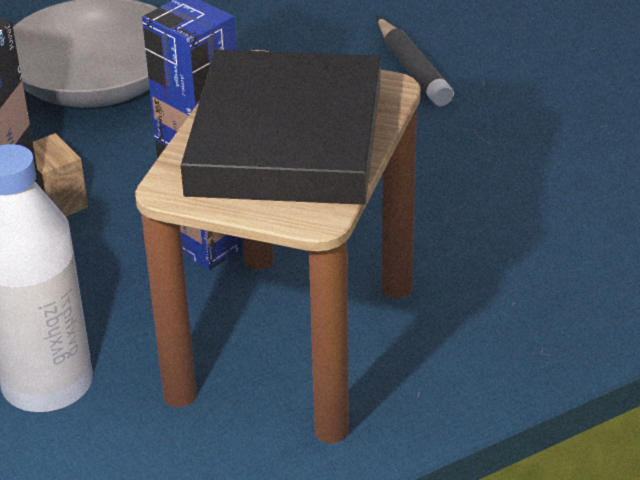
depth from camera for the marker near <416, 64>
About 46.2 inches
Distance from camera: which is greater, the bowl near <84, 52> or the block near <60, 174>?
The bowl
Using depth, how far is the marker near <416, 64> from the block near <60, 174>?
About 12.2 inches
